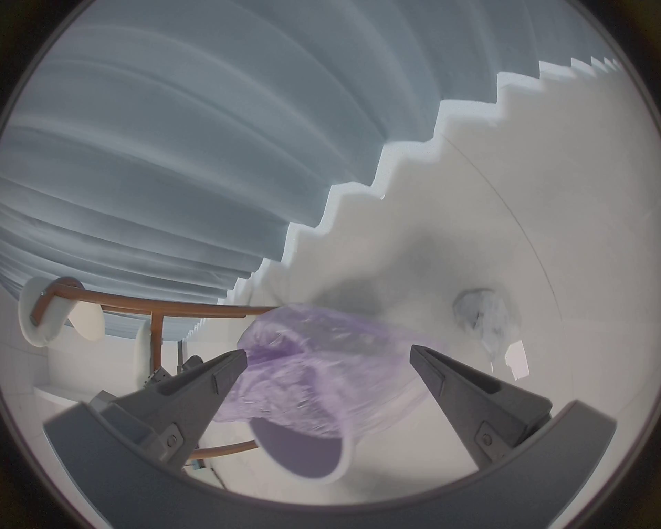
Let me know the depth of pixel (226, 333). (Unit: m) Round it. Number only. Answer: 0.93
What's the additional depth of pixel (200, 283) compared with pixel (364, 216) in m? Round it. Number only. Answer: 0.24
Find the depth of pixel (461, 226). (Unit: m) Round it. Number only. Answer: 0.28
